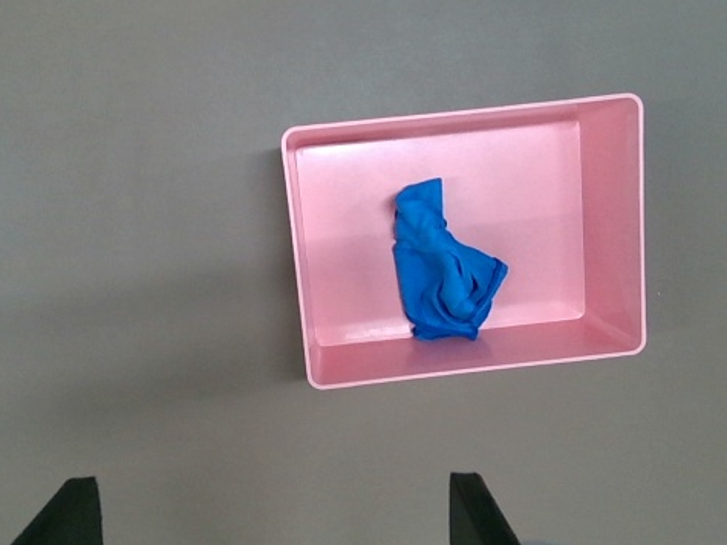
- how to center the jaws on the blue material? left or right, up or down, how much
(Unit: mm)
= right 143, then up 5
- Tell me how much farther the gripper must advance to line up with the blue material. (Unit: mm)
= 402
